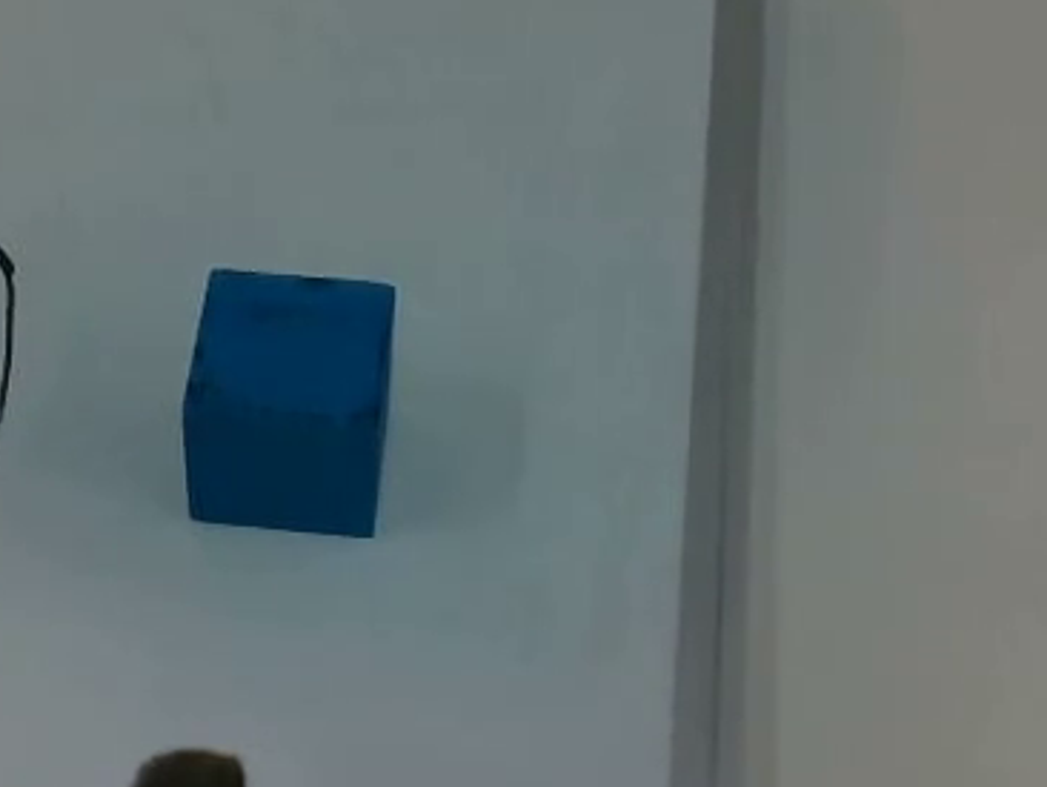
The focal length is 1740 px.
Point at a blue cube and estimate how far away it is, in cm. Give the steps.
Position in the image: (296, 353)
Opposite edges: (274, 529), (298, 278)
Size in the image = sqrt((298 - 274)^2 + (529 - 278)^2) = 252 px
True size: about 6.8 cm
Depth = focal length * true size / size in the image = 1740 * 6.8 / 252 = 47.0 cm
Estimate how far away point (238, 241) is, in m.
0.55
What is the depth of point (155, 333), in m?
0.52
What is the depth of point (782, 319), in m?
0.53
